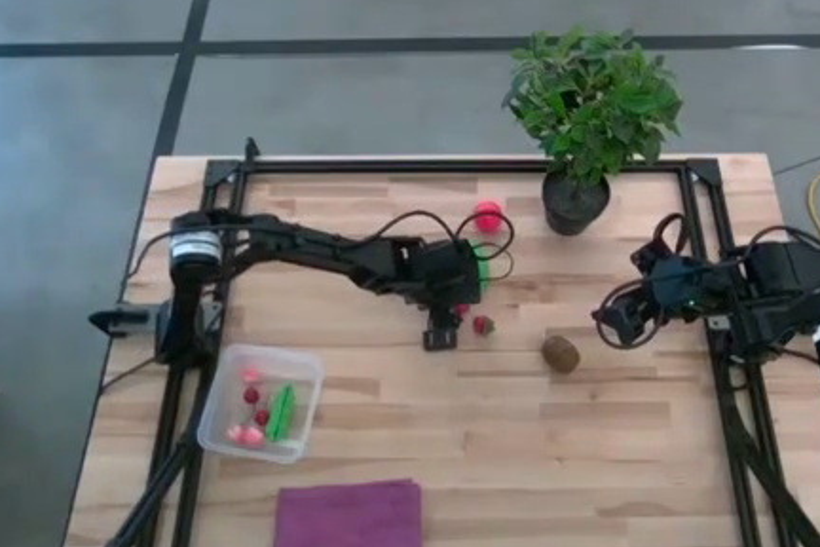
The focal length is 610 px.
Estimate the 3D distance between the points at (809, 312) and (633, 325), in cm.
28.2
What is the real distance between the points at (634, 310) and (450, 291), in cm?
28.4
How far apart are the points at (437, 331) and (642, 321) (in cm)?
32.1
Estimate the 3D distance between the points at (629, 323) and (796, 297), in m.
0.192
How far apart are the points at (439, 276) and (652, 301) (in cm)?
29.5
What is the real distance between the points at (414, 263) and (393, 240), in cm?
4.5
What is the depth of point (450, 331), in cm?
95.7
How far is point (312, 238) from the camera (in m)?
0.766
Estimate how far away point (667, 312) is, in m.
0.806
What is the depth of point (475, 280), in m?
0.945
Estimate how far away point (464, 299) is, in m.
0.936
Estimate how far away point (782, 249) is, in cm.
70.8
